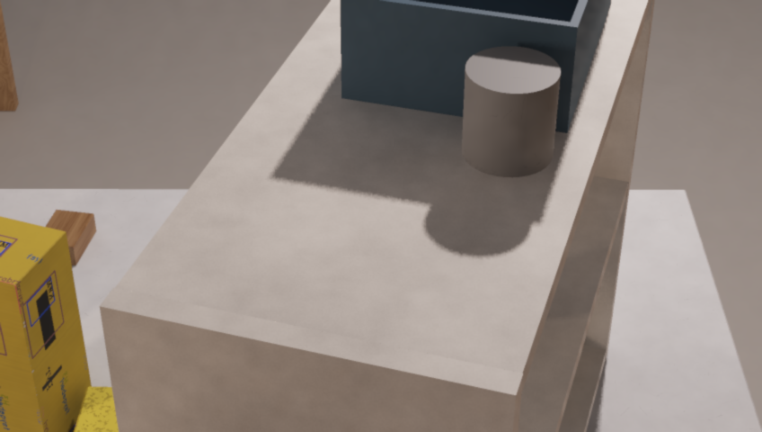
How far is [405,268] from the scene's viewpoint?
0.73 meters

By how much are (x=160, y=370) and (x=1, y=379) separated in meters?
0.43

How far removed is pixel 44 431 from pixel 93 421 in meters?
0.04

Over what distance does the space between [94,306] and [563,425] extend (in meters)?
0.47

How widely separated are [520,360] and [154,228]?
804mm

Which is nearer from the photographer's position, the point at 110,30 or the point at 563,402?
the point at 563,402

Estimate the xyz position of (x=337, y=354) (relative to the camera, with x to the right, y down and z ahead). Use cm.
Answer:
(-2.2, 6.9, 67.7)

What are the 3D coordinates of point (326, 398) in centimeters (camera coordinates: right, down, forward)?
(-2.8, 9.3, 69.4)

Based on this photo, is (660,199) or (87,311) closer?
(87,311)

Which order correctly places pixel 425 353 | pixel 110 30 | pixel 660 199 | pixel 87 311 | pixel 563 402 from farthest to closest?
1. pixel 110 30
2. pixel 660 199
3. pixel 87 311
4. pixel 563 402
5. pixel 425 353

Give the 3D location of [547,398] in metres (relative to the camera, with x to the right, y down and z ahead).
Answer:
(0.113, 0.123, 0.919)

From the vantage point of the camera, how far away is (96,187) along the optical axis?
2823 mm

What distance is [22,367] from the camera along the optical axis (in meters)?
1.09

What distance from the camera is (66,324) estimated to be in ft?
3.68

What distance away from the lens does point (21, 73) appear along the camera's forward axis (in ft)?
10.52

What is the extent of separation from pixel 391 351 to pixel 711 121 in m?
2.49

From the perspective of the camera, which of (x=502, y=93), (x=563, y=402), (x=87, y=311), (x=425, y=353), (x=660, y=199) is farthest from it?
(x=660, y=199)

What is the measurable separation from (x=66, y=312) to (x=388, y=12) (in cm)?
44.0

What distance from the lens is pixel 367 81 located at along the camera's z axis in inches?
34.06

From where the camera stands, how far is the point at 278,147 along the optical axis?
0.83 metres

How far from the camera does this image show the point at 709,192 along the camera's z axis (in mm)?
2815

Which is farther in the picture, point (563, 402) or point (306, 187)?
point (563, 402)

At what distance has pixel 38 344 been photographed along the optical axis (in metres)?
1.09
